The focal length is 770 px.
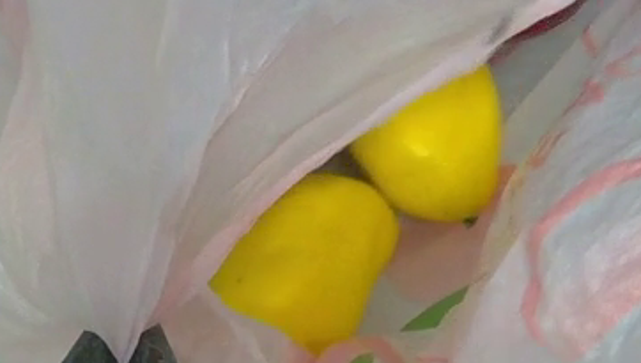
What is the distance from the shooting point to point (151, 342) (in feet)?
0.381

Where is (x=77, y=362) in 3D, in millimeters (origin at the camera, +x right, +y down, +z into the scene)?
(-35, 26, 105)

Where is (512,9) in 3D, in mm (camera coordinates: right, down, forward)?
(45, -42, 204)

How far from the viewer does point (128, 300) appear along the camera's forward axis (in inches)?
5.09

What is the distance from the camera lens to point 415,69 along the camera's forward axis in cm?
19.7

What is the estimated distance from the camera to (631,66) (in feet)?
0.716

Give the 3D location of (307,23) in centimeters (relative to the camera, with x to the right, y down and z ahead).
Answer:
(-0.4, -3.7, 18.9)

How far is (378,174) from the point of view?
0.774ft

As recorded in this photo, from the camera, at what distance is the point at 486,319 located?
20.6 centimetres

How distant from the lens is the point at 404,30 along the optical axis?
0.198m

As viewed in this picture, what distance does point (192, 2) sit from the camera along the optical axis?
6.96 inches

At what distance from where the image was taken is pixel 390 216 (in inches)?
9.50

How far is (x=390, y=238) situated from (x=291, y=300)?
0.136ft

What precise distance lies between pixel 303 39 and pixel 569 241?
0.084 m
